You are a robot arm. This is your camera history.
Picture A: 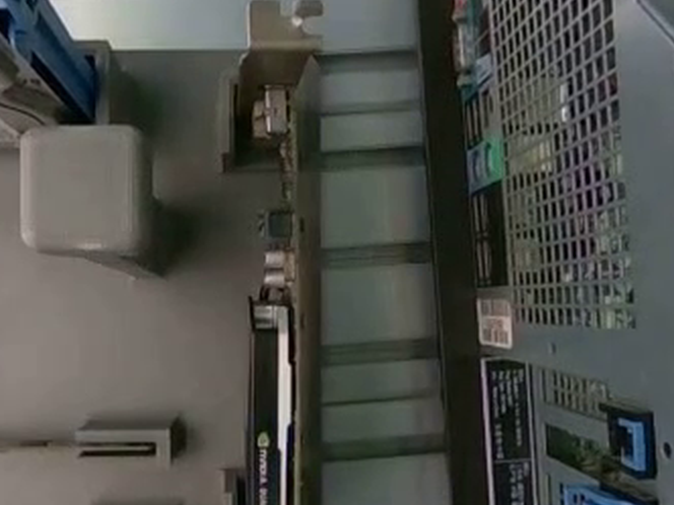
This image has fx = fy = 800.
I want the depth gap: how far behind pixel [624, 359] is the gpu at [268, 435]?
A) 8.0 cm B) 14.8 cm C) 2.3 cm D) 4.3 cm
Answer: D)
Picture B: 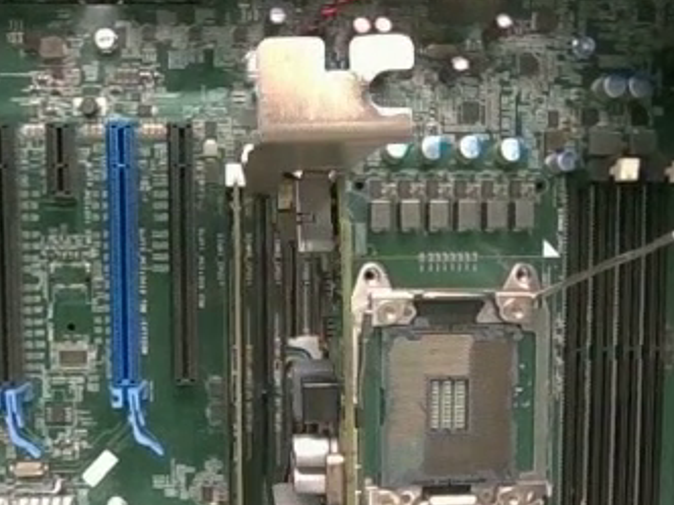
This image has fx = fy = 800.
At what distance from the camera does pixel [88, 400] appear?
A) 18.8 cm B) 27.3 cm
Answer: B)
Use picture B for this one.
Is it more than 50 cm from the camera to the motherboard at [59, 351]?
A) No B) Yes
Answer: A)
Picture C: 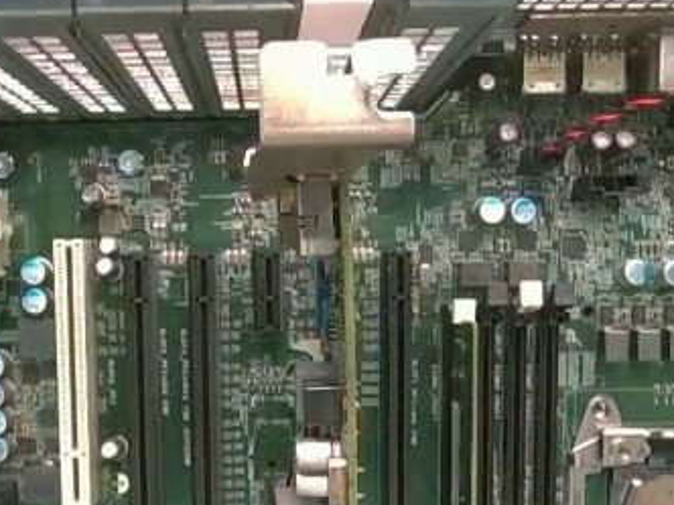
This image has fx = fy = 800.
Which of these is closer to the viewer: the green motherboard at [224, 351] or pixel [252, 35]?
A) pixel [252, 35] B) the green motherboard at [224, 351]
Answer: A)
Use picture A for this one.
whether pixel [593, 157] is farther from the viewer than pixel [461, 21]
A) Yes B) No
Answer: B)
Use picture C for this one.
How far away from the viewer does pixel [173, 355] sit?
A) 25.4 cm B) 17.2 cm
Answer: A)
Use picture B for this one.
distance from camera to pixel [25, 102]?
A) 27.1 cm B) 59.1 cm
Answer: A)
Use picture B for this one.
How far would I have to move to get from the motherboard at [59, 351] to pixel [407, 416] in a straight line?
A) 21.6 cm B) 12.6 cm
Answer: B)
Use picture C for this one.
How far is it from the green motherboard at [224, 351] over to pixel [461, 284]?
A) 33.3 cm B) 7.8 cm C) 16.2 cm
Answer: B)
